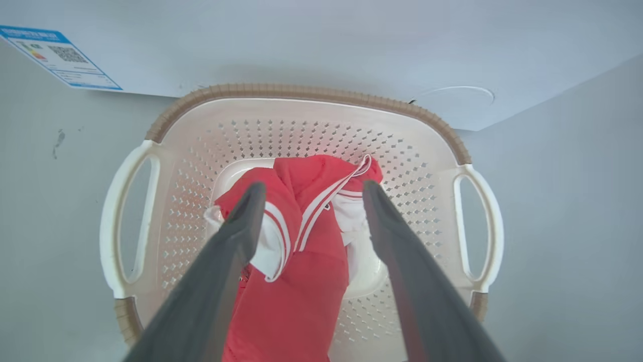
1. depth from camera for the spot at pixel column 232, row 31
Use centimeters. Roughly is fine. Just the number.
22
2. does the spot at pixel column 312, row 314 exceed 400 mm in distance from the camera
No.
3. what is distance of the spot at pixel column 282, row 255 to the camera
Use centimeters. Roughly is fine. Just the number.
19
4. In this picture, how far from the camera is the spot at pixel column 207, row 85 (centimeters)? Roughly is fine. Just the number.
31
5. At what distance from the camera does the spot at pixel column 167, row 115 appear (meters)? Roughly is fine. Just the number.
0.21
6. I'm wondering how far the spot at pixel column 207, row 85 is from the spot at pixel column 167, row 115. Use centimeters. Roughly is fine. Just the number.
12
